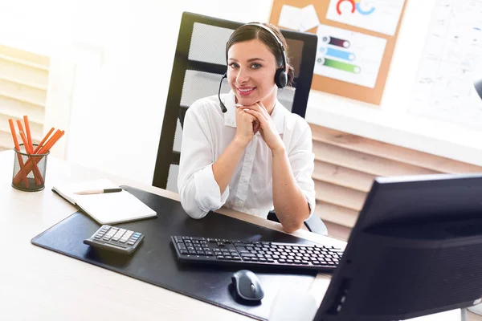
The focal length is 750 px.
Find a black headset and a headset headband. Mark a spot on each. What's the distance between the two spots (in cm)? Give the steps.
Black headset: pixel (279, 71), depth: about 193.7 cm
Headset headband: pixel (275, 38), depth: about 190.1 cm
Gap in the image plane: about 8.2 cm
Depth gap = 193.7 - 190.1 = 3.6 cm
Distance = sqrt(gap in the image plane^2 + depth gap^2) = sqrt(8.2^2 + 3.6^2) = 9.0 cm
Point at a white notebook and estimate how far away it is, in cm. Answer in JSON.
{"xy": [105, 202], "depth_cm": 179.2}
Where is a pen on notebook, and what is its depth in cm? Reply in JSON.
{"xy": [98, 191], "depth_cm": 183.2}
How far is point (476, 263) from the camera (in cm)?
139.7
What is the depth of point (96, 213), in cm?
172.9
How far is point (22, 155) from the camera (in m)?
1.765
